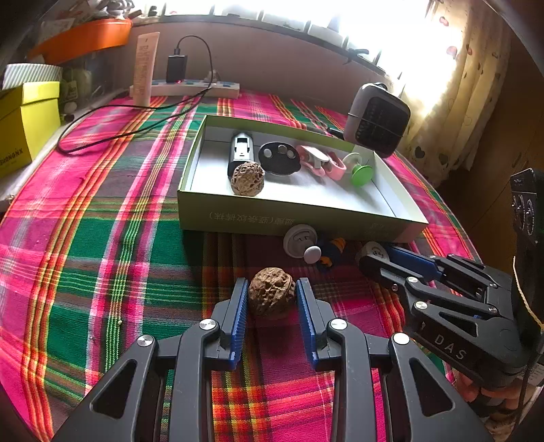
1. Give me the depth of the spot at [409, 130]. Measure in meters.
Depth: 0.639 meters.
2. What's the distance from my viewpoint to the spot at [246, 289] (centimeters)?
That's 11.0 centimeters.
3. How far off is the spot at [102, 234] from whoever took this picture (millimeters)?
The camera is 120 millimeters from the spot at [102, 234].
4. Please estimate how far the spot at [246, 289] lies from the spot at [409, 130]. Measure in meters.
Estimated: 0.890 meters.
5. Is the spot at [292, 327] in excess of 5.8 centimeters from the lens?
yes
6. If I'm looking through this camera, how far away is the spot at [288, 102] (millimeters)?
Looks like 473 millimeters.
